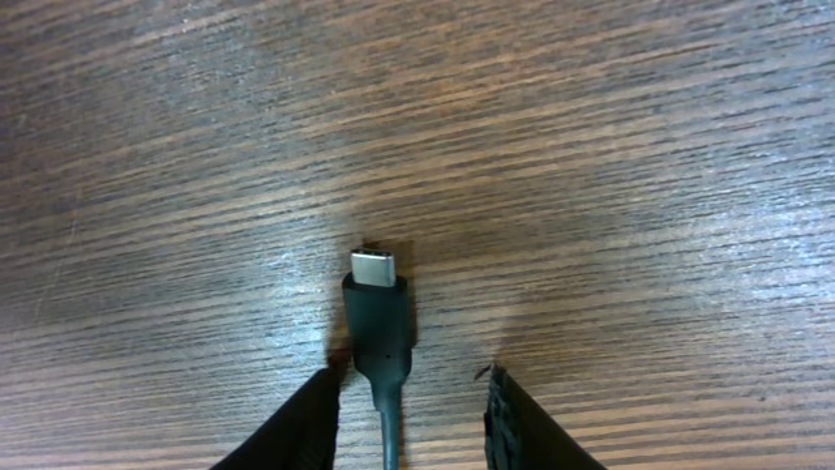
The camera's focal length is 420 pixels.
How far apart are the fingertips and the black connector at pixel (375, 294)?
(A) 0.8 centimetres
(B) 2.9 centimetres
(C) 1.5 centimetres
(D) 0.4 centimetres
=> B
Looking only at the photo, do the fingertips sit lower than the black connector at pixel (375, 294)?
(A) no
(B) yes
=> B
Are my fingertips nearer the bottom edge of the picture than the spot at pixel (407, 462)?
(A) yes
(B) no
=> B
